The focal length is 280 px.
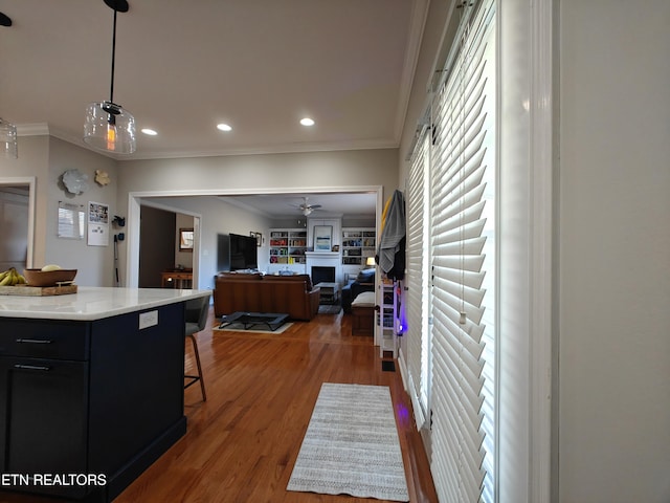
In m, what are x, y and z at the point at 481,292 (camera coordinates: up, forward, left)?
(-0.11, 0.77, -0.40)

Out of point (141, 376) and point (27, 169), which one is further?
point (27, 169)

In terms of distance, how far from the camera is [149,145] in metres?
3.92

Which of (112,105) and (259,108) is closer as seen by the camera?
(112,105)

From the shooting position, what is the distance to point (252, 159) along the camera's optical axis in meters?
4.02

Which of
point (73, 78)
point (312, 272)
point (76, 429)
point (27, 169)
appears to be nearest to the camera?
point (76, 429)

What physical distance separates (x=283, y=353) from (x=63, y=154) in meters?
3.72

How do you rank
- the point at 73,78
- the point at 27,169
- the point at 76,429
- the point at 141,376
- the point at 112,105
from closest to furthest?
the point at 76,429
the point at 141,376
the point at 112,105
the point at 73,78
the point at 27,169

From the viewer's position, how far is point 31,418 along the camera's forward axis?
1297mm

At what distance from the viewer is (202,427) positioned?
1904 millimetres

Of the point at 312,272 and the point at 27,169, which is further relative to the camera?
the point at 312,272

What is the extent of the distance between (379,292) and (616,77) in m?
3.10

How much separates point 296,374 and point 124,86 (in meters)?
3.09

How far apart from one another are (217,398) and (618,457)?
2.46 m

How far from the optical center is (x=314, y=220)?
29.7 ft

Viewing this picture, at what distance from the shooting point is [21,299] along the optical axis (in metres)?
1.54

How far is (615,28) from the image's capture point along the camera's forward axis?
428 millimetres

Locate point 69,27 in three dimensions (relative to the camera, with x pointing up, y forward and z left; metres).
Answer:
(1.51, 1.92, 1.79)

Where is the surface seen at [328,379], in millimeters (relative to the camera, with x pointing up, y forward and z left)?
(-1182, 2621, 63)

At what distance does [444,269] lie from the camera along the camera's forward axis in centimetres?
117

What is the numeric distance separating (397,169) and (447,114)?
2667 mm

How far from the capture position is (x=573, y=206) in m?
0.46

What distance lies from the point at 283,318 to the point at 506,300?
436cm
